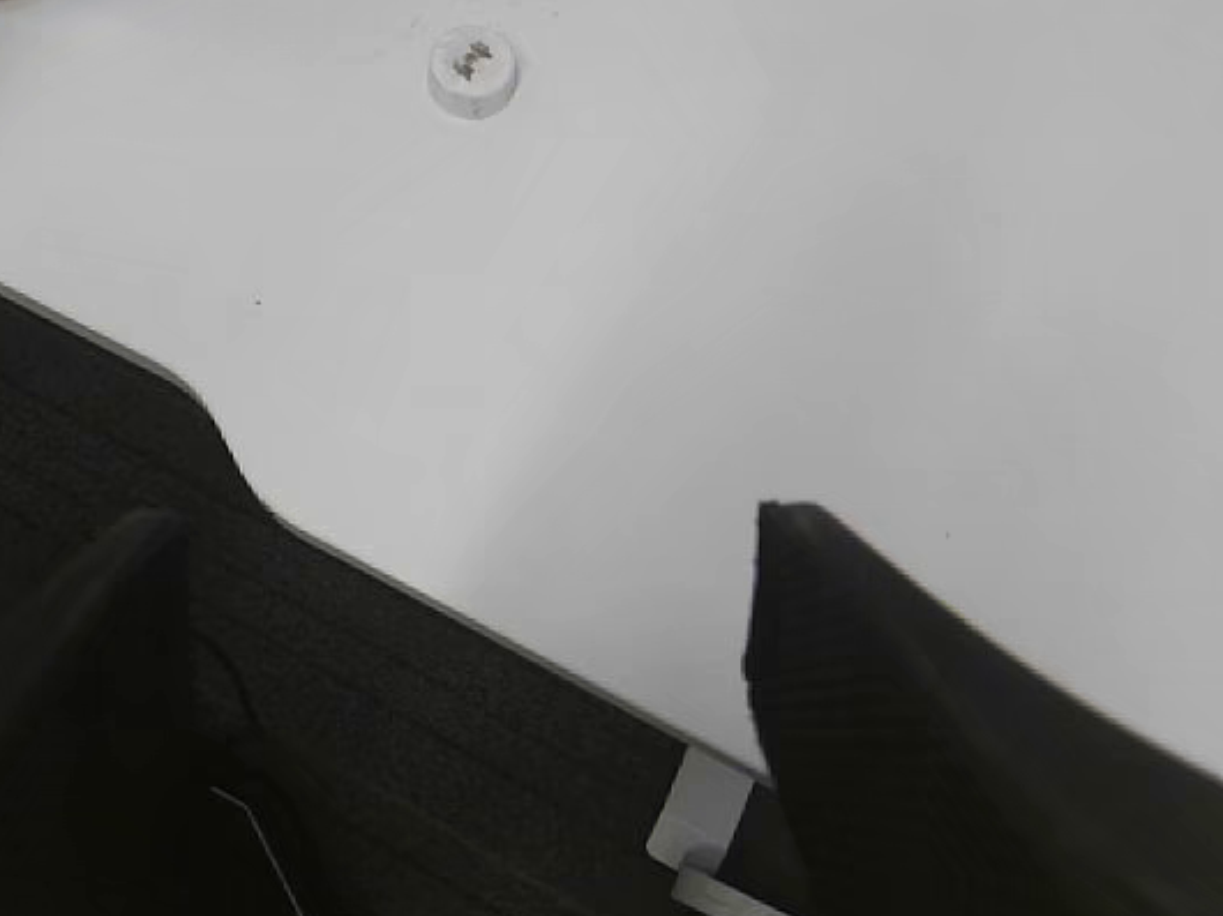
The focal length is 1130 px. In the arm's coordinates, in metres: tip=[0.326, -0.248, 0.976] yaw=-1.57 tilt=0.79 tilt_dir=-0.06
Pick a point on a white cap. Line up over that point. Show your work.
White cap: at (471, 68)
Where the gripper would land: (395, 768)
Gap right in the picture ≈ 0.015 m
Gap up in the picture ≈ 0.206 m
Picture right, in the arm's axes = (cos(yaw), sin(yaw)) = (cos(-1.57), sin(-1.57)) = (0.001, -1.000)
Picture up, in the arm's axes = (-sin(yaw), cos(yaw)) = (1.000, 0.001)
Move = gap right × picture right + gap up × picture up = 0.015 × (0.001, -1.000) + 0.206 × (1.000, 0.001) = (0.206, -0.015) m
Target = tip + move = (0.326, -0.248) + (0.206, -0.015) = (0.532, -0.263) m
Distance to move = √(0.206² + (-0.015)²) = 0.207 m
Lined up before the move (within 0.02 m)? 0.207 ≥ 0.02, so no
